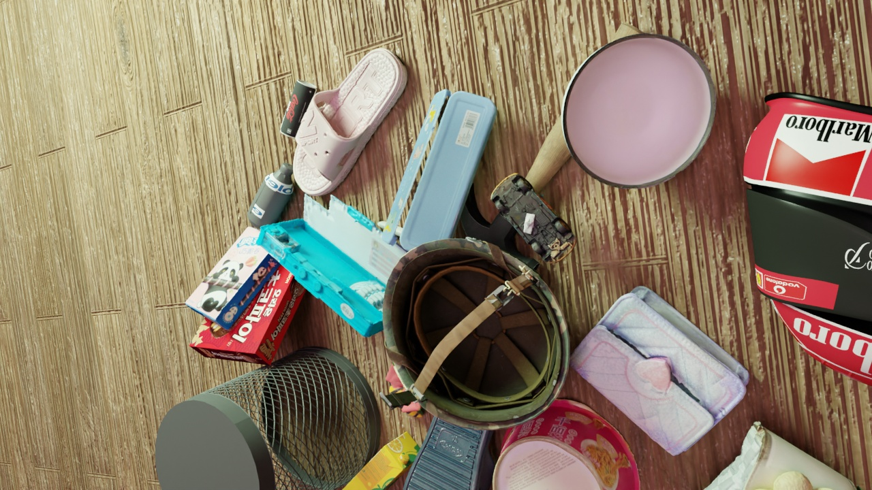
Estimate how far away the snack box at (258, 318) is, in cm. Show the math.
Opposite edges: (206, 357), (304, 288)
True size ~ 17.9 cm
Apparent size = sqrt((304 - 206)**2 + (357 - 288)**2) = 120 px
Focal length ~ 630 px
Distance from the camera = focal length * true size / apparent size = 630 * 17.9 / 120 = 94.0 cm
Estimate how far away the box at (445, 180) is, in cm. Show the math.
Opposite edges: (467, 92), (408, 250)
True size ~ 21.0 cm
Apparent size = sqrt((467 - 408)**2 + (250 - 92)**2) = 169 px
Distance from the camera = focal length * true size / apparent size = 630 * 21.0 / 169 = 78.3 cm
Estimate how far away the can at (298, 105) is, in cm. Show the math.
Opposite edges: (307, 82), (283, 135)
True size ~ 8.5 cm
Apparent size = sqrt((307 - 283)**2 + (135 - 82)**2) = 58 px
Distance from the camera = focal length * true size / apparent size = 630 * 8.5 / 58 = 92.3 cm
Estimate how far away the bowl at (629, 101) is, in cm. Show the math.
Opposite edges: (638, 34), (638, 188)
True size ~ 16.2 cm
Apparent size = 188 - 34 = 154 px
Distance from the camera = focal length * true size / apparent size = 630 * 16.2 / 154 = 66.3 cm
